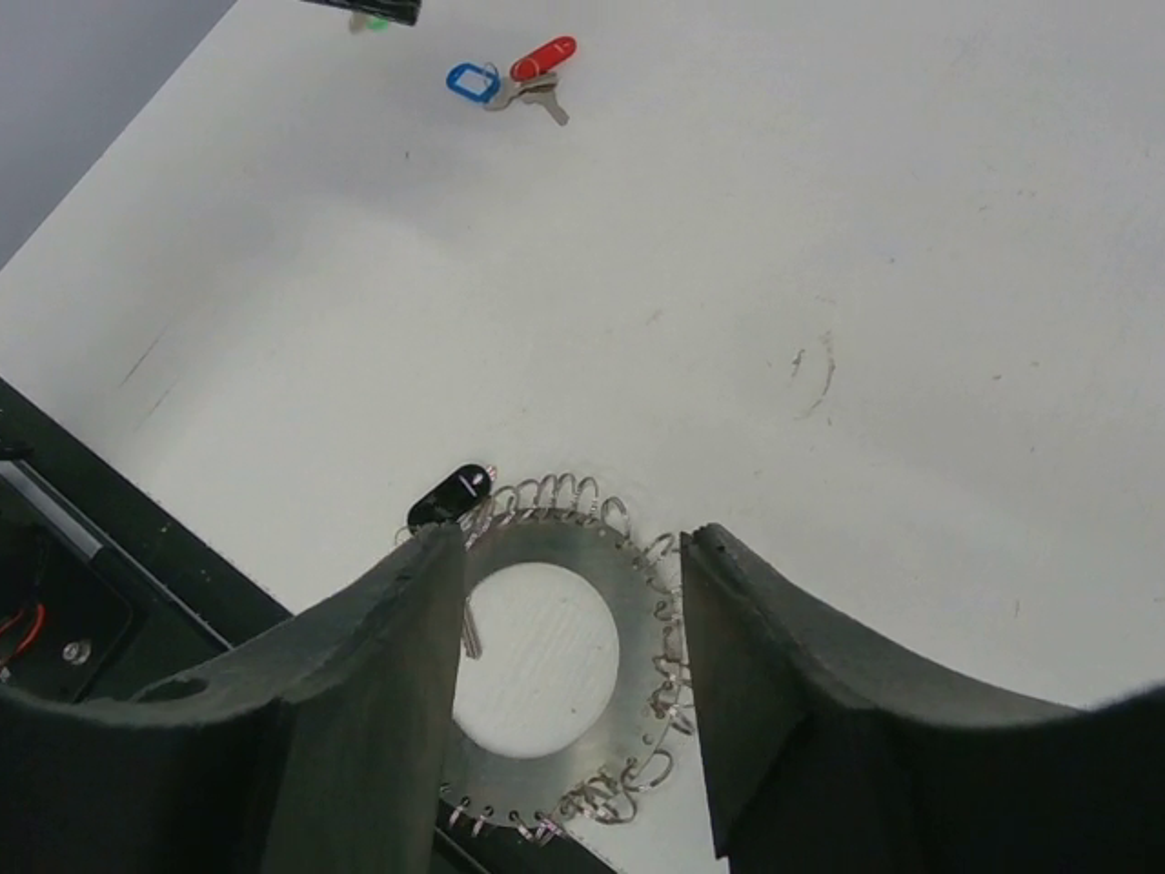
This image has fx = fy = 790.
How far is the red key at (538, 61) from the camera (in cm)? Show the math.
Real size ≈ 4.7 cm
Edge pixels: (512, 77), (574, 41)
Apparent size = √((574 − 512)² + (77 − 41)²) = 72 px
Distance = focal length × real size / apparent size = 790 × 4.7 / 72 = 51.6 cm
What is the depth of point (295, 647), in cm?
8.6
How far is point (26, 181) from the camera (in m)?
0.647
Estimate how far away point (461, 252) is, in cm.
47.0
